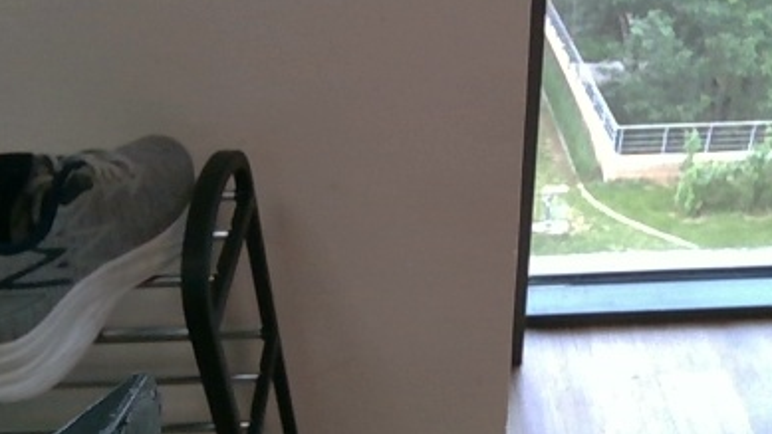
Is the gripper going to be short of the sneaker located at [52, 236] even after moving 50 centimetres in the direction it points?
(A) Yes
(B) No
B
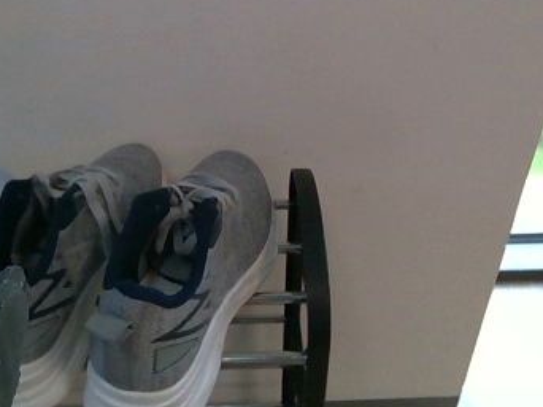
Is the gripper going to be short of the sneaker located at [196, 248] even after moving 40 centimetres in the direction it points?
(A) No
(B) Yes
A
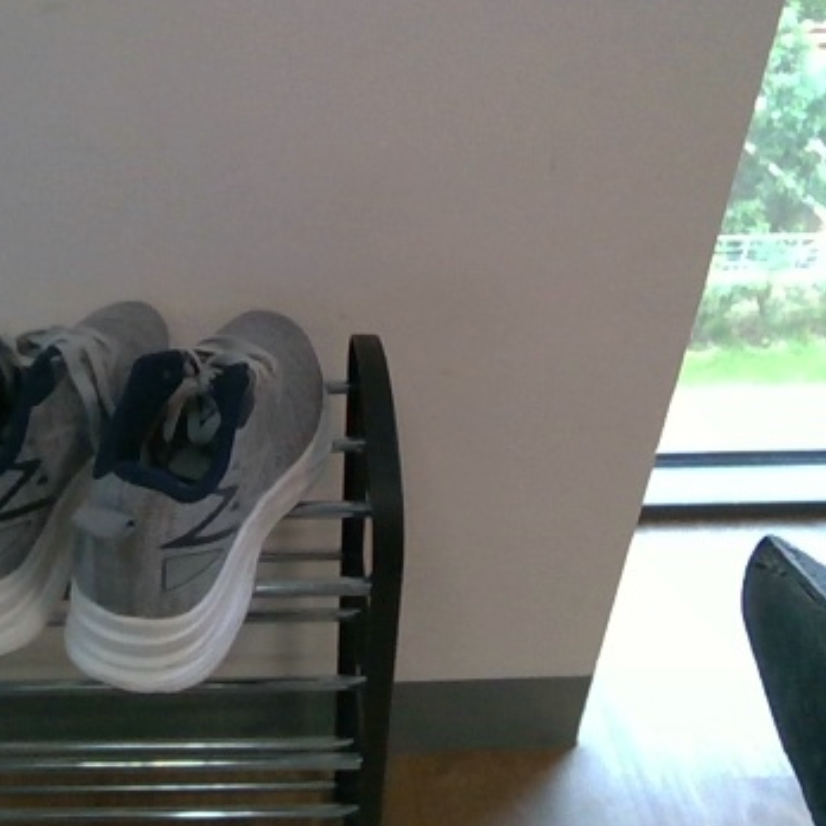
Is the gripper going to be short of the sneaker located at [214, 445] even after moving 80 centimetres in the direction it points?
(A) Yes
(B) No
B
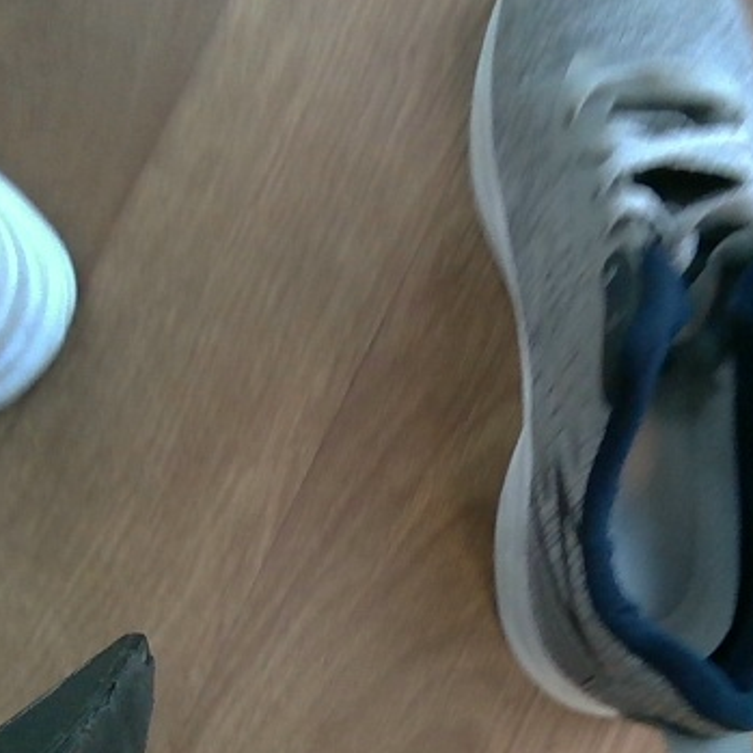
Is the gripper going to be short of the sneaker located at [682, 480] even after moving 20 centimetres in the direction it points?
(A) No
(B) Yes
A
